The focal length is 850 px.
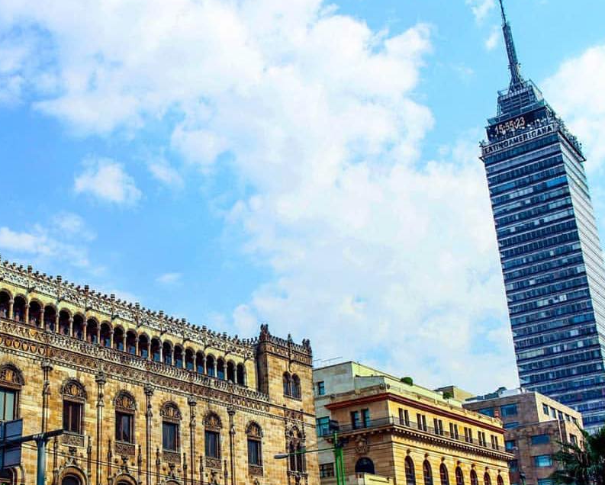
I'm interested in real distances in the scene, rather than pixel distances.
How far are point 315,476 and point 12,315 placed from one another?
29.1m

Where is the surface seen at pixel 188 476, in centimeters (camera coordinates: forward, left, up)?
(5575, 756, -1556)

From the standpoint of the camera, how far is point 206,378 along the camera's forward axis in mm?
59999

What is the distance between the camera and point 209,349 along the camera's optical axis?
6260 centimetres

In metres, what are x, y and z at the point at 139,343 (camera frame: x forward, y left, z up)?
(57.44, 11.12, -6.92)

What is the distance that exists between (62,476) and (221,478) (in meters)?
13.9

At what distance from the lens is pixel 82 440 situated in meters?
49.2

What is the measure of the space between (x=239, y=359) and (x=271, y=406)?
4341 millimetres

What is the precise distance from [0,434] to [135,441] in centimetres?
2596

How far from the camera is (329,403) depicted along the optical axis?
79.2 meters

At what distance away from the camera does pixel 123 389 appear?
53467 mm

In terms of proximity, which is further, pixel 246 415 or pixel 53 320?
pixel 246 415

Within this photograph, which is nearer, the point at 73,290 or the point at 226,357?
the point at 73,290

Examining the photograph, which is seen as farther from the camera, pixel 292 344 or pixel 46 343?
pixel 292 344

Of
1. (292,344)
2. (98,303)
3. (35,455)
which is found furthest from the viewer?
(292,344)

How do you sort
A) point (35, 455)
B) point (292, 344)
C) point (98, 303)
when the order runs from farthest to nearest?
point (292, 344) > point (98, 303) > point (35, 455)

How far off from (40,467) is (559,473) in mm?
24440

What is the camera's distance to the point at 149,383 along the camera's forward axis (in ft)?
182

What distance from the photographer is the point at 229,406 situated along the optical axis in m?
60.9

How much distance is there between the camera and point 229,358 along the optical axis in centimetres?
6424

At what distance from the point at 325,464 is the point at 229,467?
54.0 feet

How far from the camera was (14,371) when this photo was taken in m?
47.1

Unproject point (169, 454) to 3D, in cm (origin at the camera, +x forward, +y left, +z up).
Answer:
(5497, 871, -1394)
